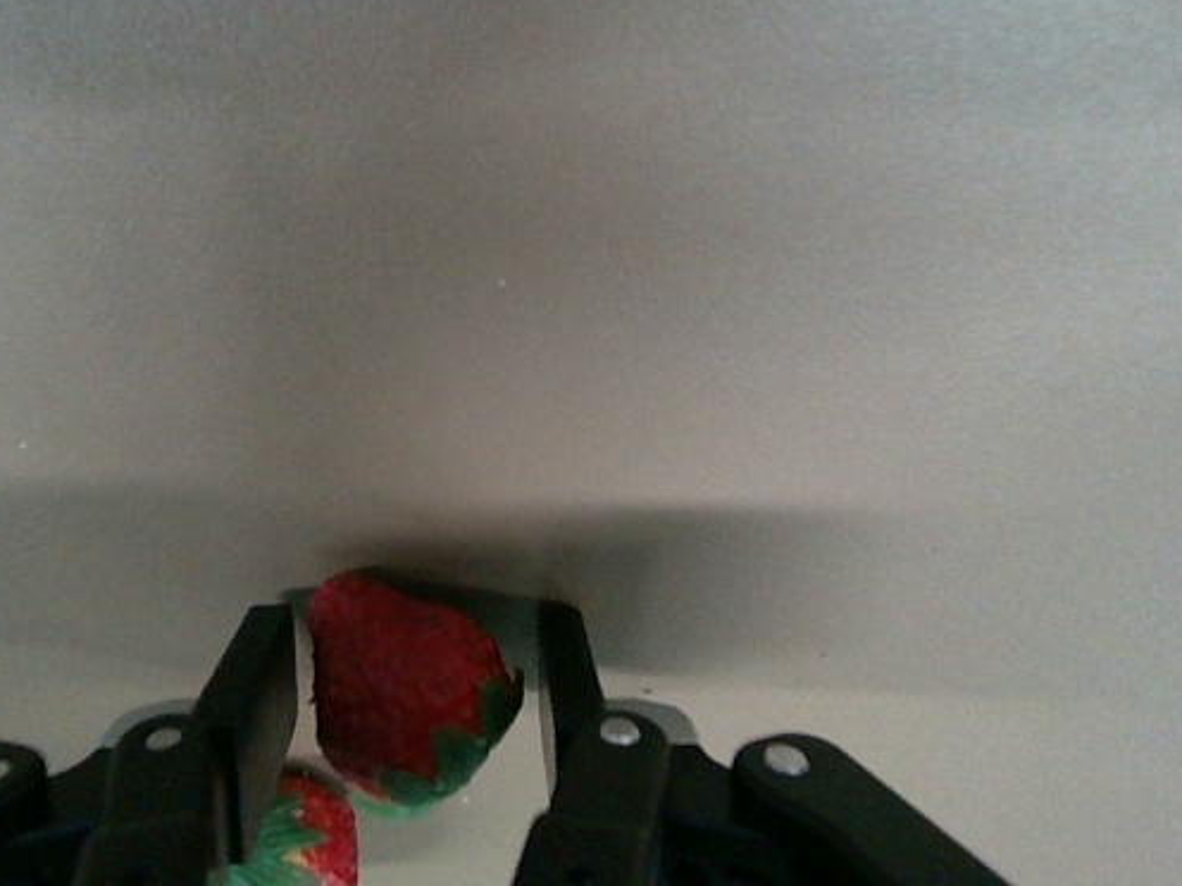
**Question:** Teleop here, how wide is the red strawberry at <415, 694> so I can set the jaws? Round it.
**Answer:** 0.03 meters

